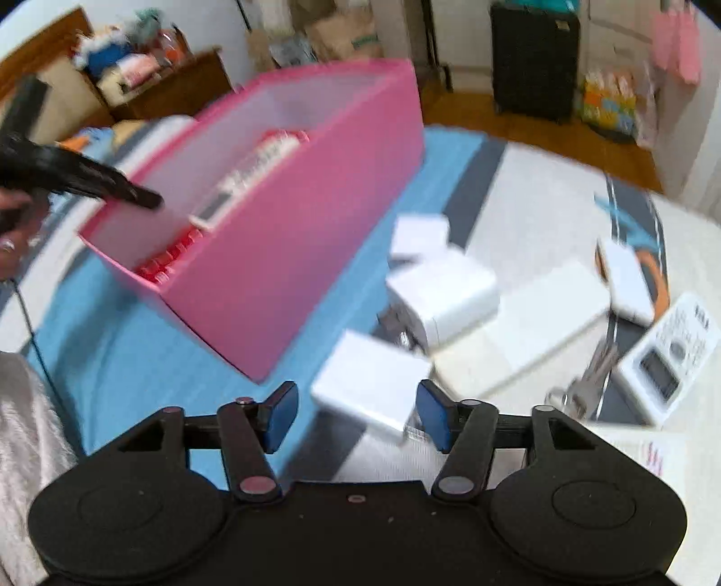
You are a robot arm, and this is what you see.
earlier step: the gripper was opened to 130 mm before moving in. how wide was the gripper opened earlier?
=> it was opened to 130 mm.
Which is nearer to the camera, would you say: point (86, 369) or point (612, 248)? Reply in plain English.
=> Should be point (612, 248).
Please determine whether the black suitcase seen at (534, 59) is closer to the camera than point (312, 107).
=> No.
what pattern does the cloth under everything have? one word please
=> striped
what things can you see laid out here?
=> there's an open box, several small white objects, some keys, scissors and a white handheld device with a screen.
I'm trying to figure out how much farther back the wooden cabinet seen at (180, 86) is than the remote seen at (244, 180). Any idea? Reply in plain English.
=> 0.555 m farther.
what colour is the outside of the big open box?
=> bright pink
